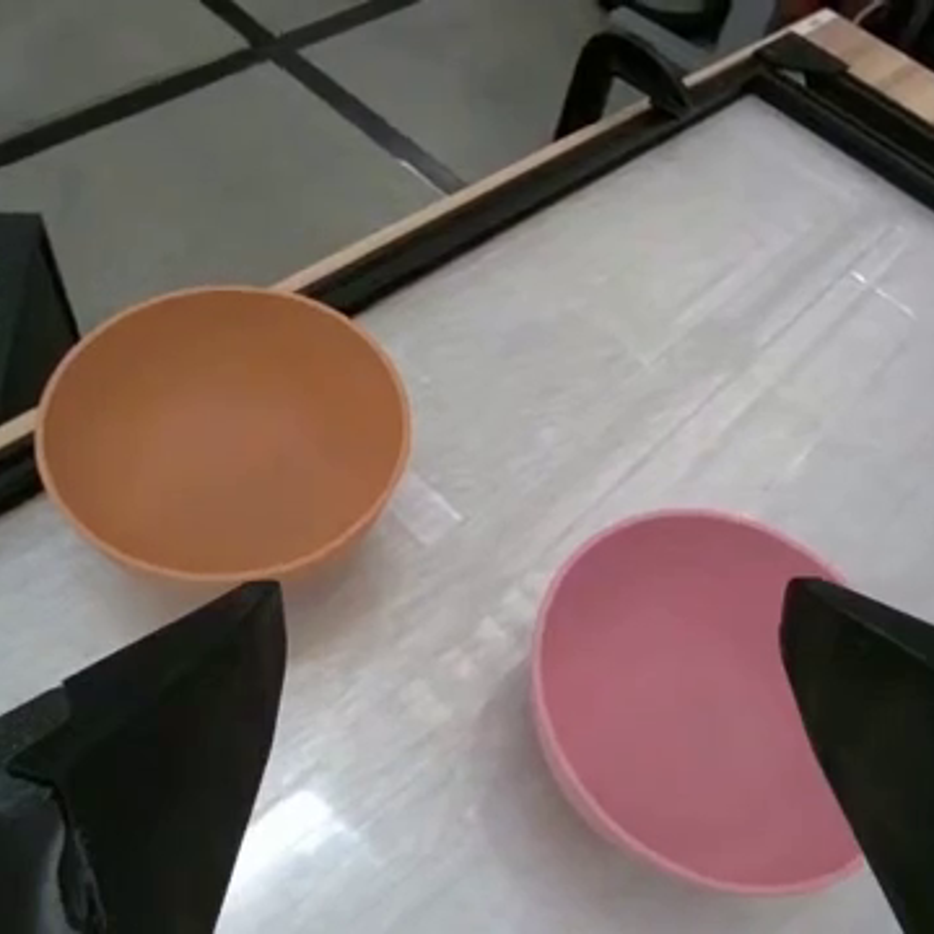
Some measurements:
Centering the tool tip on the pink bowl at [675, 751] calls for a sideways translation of 8 centimetres right.
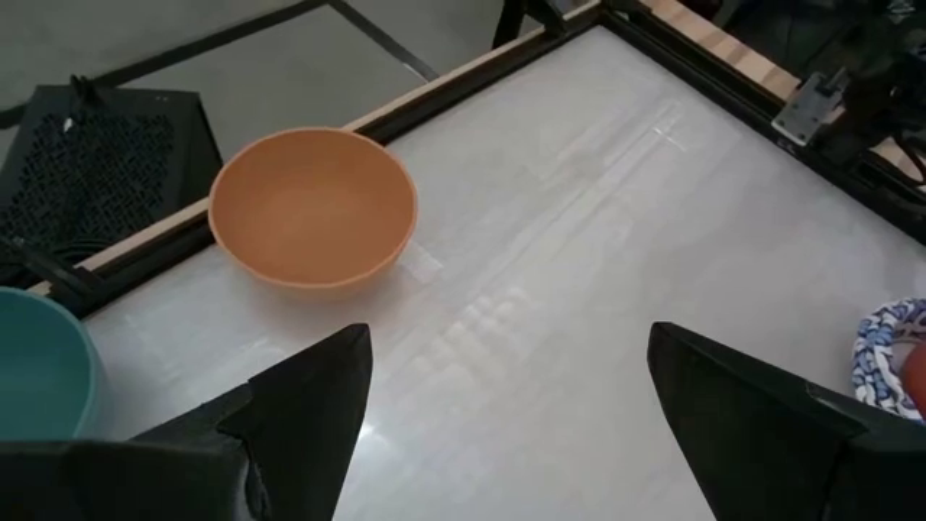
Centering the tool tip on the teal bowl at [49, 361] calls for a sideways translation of 29 centimetres left.
